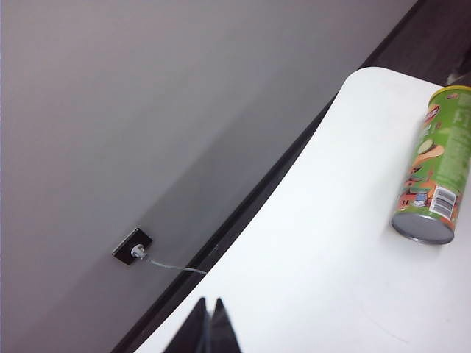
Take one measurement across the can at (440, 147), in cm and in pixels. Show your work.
Actual size ≈ 21.6 cm
Edge pixels: (419, 241), (455, 85)
Apparent size = √((455 − 419)² + (241 − 85)²) = 160 px
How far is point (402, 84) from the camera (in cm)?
55.8
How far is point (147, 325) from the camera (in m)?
1.078
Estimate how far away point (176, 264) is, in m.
1.062
